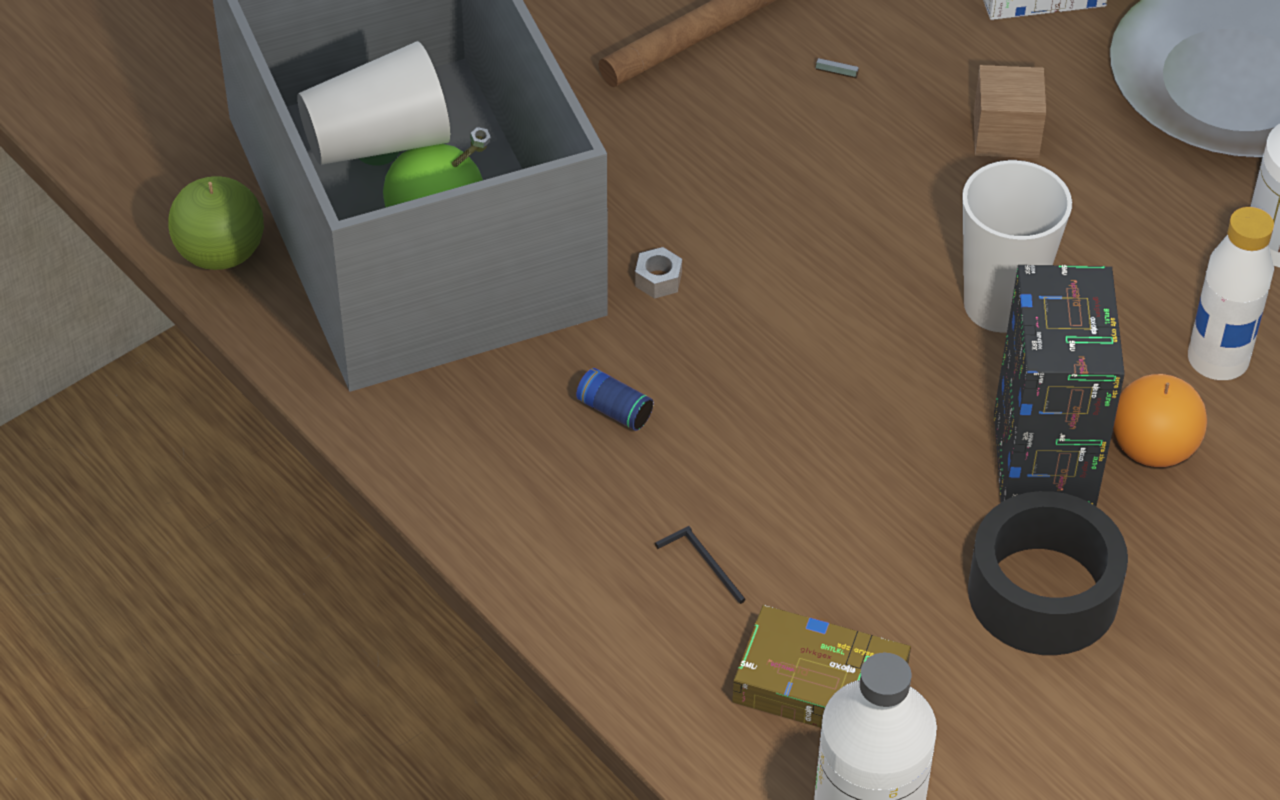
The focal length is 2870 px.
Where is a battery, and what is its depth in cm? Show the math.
Location: (615, 399)
Opposite edges: (581, 381), (648, 417)
Size in the image = sqrt((648 - 581)**2 + (417 - 381)**2) = 76 px
Actual size ~ 5.5 cm
Distance from the camera = focal length * actual size / size in the image = 2870 * 5.5 / 76 = 207.7 cm
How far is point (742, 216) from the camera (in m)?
2.183
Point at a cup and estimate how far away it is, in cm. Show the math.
Location: (1008, 233)
Opposite edges: (963, 246), (1058, 246)
Size in the image = 1058 - 963 = 95 px
Actual size ~ 6.8 cm
Distance from the camera = focal length * actual size / size in the image = 2870 * 6.8 / 95 = 205.4 cm
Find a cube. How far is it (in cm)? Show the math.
Location: (1009, 111)
Opposite edges: (974, 110), (1045, 113)
Size in the image = sqrt((1045 - 974)**2 + (113 - 110)**2) = 71 px
Actual size ~ 5.4 cm
Distance from the camera = focal length * actual size / size in the image = 2870 * 5.4 / 71 = 218.3 cm
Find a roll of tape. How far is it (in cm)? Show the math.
Location: (1060, 534)
Opposite edges: (1034, 653), (1061, 493)
Size in the image = sqrt((1061 - 1034)**2 + (653 - 493)**2) = 162 px
Actual size ~ 11.2 cm
Distance from the camera = focal length * actual size / size in the image = 2870 * 11.2 / 162 = 198.4 cm
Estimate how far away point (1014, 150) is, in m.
2.220
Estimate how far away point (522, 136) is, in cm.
217.8
